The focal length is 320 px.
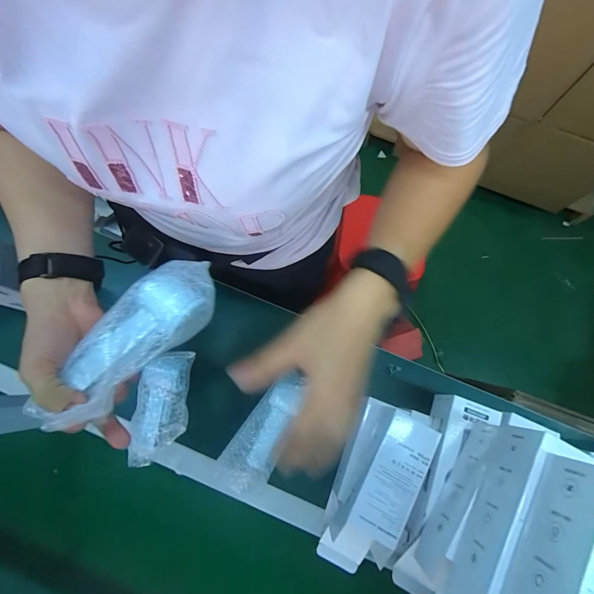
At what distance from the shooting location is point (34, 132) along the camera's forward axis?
0.217 metres

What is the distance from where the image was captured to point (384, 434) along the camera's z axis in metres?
0.444

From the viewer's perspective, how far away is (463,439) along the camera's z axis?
0.440m

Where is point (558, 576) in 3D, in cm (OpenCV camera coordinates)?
(20.0, 21.4, 23.6)

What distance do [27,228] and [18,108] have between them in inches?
5.80

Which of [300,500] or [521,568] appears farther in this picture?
[300,500]

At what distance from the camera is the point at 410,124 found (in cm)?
25.5

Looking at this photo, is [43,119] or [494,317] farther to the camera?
[494,317]

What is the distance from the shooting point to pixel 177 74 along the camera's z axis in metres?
0.180

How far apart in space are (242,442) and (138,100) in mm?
464

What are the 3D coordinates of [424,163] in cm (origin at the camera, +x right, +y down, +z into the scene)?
(12.2, -12.6, 30.5)

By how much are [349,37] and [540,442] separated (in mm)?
381

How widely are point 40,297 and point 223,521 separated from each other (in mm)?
934

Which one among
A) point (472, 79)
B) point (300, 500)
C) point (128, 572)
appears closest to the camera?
point (472, 79)

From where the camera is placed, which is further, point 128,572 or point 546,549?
point 128,572

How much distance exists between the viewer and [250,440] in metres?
0.502

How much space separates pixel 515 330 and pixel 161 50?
62.74 inches

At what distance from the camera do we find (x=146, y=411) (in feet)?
1.707

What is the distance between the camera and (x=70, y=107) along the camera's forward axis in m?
0.193

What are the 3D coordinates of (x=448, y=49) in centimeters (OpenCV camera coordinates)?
(8.1, -13.1, 17.2)

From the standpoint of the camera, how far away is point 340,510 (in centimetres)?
45.7

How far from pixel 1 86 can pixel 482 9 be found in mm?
269

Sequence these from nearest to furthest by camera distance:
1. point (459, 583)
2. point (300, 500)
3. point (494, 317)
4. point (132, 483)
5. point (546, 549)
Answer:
point (546, 549) < point (459, 583) < point (300, 500) < point (132, 483) < point (494, 317)
